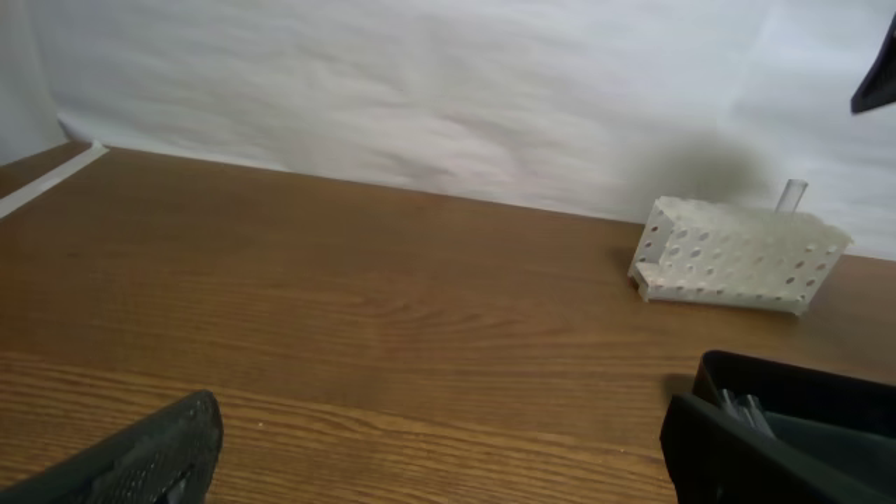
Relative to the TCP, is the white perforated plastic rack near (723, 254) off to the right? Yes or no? Yes
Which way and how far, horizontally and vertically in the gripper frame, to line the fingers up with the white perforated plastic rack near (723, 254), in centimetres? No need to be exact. You'd move 27cm to the right and 12cm down.
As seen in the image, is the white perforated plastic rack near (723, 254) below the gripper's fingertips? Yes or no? No.
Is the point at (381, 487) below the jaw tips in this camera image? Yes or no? Yes.
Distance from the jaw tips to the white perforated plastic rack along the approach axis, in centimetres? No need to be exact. I'd say 33cm.
